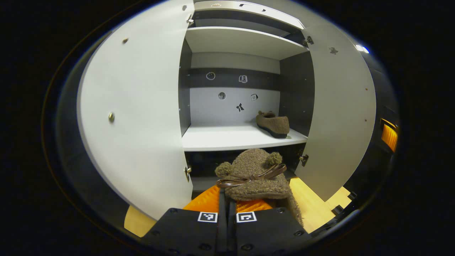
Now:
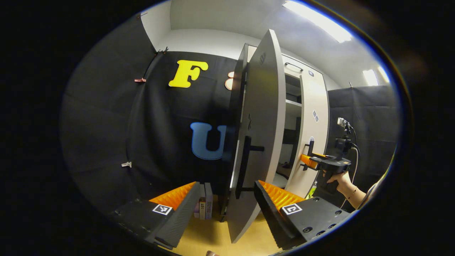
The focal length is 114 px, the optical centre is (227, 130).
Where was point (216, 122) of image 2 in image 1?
hidden
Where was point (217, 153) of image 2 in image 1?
hidden
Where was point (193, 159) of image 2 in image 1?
hidden
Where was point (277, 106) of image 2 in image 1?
moved
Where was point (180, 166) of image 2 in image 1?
hidden
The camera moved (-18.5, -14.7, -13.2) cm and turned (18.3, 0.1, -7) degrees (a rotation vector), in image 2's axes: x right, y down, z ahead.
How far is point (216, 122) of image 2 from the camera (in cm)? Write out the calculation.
Same point in image 1: hidden, so can't triangulate
Estimated depth ~ 90.9 cm
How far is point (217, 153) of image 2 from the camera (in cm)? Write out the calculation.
Same point in image 1: hidden, so can't triangulate
Estimated depth ~ 92.3 cm
